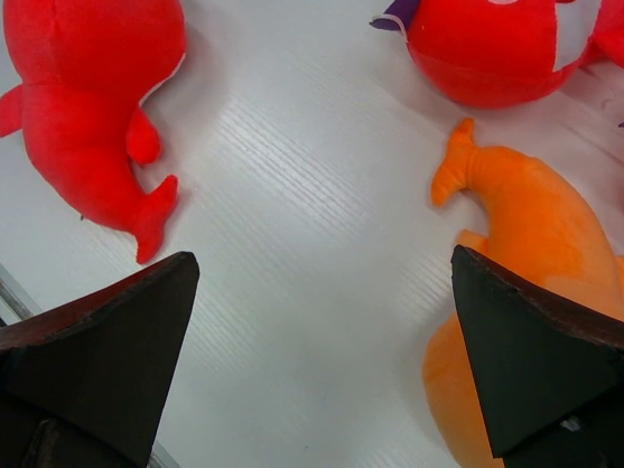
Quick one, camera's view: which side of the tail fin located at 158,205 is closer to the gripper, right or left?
Right
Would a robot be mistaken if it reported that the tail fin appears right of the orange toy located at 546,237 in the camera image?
Yes
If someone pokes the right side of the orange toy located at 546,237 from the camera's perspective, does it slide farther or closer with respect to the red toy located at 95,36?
Closer
